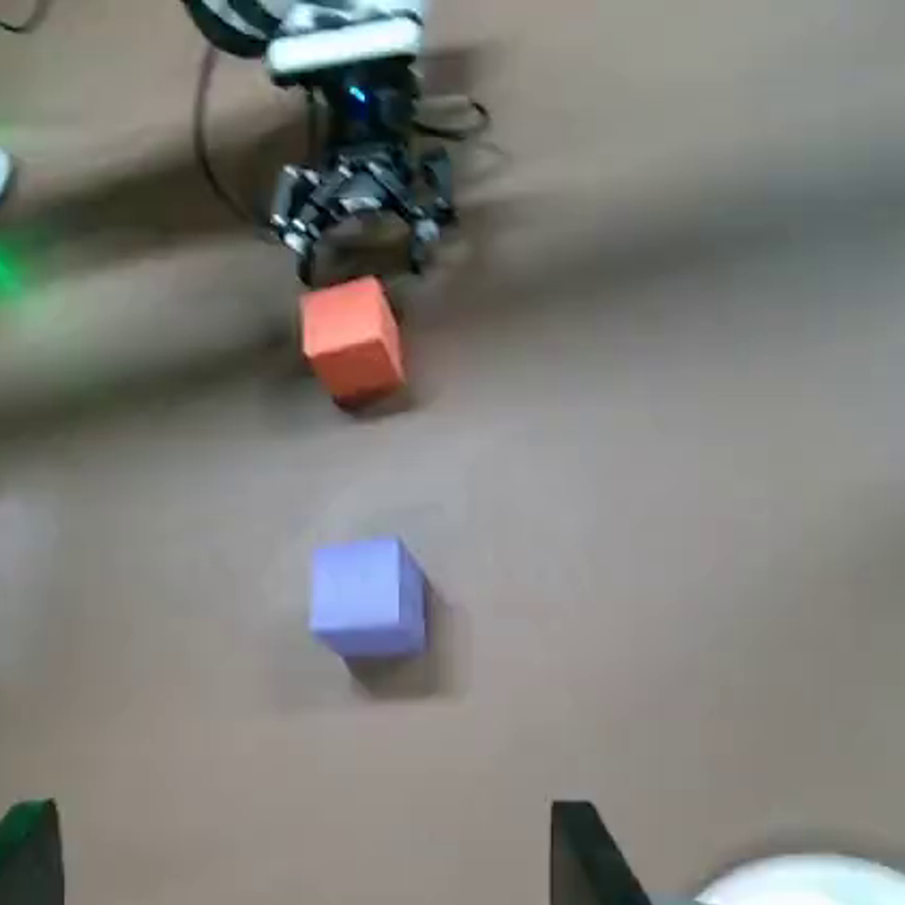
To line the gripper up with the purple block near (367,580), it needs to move thirteen millimetres right.
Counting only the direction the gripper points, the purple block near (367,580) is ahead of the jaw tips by three hundred seventy-one millimetres.
